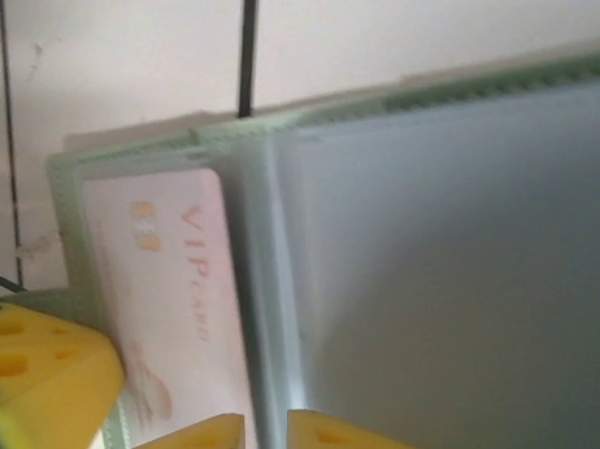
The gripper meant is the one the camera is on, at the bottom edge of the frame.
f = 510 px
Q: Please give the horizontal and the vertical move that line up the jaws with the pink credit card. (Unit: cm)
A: left by 2.5; up by 2.3
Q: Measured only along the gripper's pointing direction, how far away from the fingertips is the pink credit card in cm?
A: 4.5
